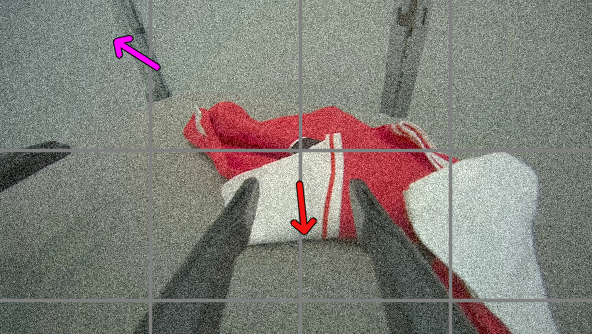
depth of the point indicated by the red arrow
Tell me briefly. Roughly 0.180 meters from the viewpoint.
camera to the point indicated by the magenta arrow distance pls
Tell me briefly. Estimated at 0.867 meters.
